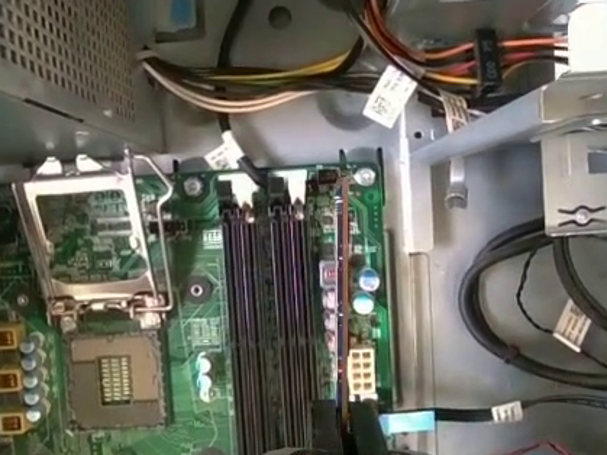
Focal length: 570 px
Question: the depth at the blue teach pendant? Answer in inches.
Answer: I don't see any blue teach pendant in this image.

